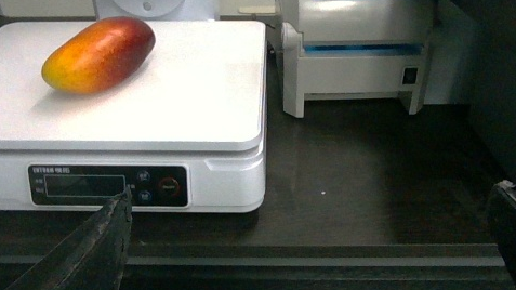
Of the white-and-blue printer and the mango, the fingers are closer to the mango.
